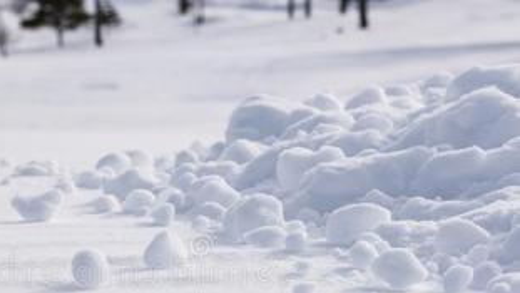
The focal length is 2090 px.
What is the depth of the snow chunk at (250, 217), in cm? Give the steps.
Edge pixels: (222, 227), (283, 204)
Real size: about 20.3 cm
Size in the image = sqrt((283 - 222)^2 + (227 - 204)^2) = 65 px
Distance from the camera = focal length * real size / size in the image = 2090 * 20.3 / 65 = 652.7 cm
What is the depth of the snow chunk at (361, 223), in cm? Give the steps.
Edge pixels: (328, 242), (387, 209)
Real size: about 20.4 cm
Size in the image = sqrt((387 - 328)^2 + (242 - 209)^2) = 68 px
Distance from the camera = focal length * real size / size in the image = 2090 * 20.4 / 68 = 627.0 cm
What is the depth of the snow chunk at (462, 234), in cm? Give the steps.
Edge pixels: (435, 236), (490, 236)
Real size: about 15.0 cm
Size in the image = 490 - 435 = 55 px
Distance from the camera = focal length * real size / size in the image = 2090 * 15.0 / 55 = 570.0 cm
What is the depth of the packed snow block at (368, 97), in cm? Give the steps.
Edge pixels: (345, 104), (386, 95)
Real size: about 19.3 cm
Size in the image = sqrt((386 - 345)^2 + (104 - 95)^2) = 42 px
Distance from the camera = focal length * real size / size in the image = 2090 * 19.3 / 42 = 960.4 cm
